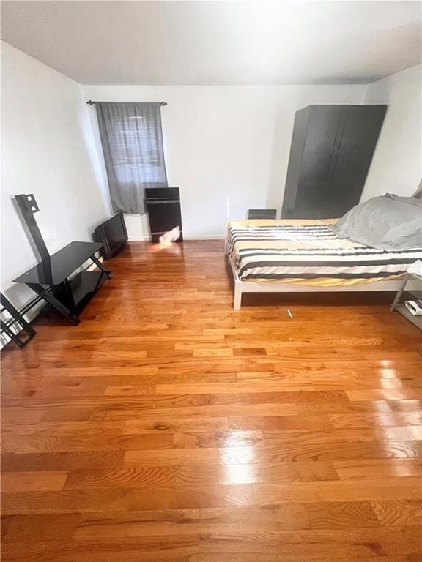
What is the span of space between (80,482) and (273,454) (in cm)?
96

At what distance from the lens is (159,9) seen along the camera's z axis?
1452 mm

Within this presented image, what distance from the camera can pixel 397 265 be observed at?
201cm

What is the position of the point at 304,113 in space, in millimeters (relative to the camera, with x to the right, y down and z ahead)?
(1247, -2245, 3018)

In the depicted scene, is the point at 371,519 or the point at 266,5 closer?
the point at 371,519

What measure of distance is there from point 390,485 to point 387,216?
7.12 ft

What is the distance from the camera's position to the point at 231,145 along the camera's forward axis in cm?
353

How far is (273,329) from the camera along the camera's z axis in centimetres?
198

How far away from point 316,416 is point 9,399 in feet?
6.35

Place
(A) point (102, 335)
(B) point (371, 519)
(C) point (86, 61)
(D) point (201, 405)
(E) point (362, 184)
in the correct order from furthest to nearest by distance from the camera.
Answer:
(E) point (362, 184)
(C) point (86, 61)
(A) point (102, 335)
(D) point (201, 405)
(B) point (371, 519)

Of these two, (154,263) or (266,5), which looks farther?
(154,263)

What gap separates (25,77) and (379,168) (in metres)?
4.17

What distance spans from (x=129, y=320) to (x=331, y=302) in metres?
2.01

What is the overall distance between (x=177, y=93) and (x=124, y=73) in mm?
810

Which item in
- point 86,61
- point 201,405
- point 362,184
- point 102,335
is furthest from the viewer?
point 362,184

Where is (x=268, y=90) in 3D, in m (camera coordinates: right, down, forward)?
(0.82, -2.72, 3.22)

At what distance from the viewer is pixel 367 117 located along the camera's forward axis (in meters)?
2.92

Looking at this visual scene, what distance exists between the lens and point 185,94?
3207mm

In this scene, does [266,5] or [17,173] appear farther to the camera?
[17,173]

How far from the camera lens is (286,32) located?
1.74 m

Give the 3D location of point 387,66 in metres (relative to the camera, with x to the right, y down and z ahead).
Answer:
(1.98, -2.41, 2.54)

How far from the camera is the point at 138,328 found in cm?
201

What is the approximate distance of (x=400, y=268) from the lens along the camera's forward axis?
6.61 feet
